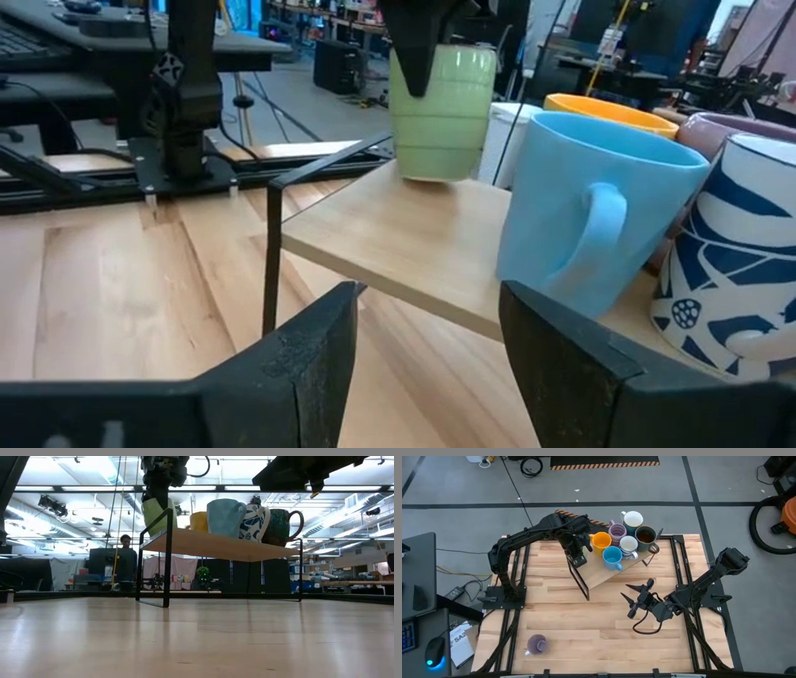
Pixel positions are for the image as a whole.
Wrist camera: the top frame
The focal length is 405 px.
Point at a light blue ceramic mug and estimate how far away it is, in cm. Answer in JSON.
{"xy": [597, 212], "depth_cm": 16.4}
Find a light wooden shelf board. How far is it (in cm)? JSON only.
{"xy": [411, 242], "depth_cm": 27.5}
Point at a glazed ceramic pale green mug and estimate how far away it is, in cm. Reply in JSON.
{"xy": [442, 106], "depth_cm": 30.1}
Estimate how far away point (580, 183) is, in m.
0.18
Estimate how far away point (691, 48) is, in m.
2.44
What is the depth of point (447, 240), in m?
0.29
